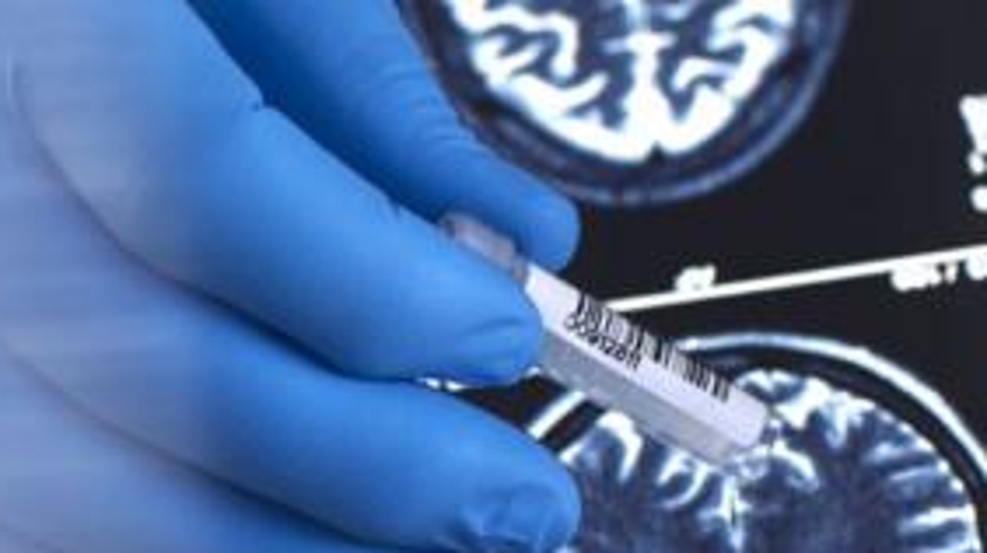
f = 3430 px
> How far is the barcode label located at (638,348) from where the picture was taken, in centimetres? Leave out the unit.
40.8
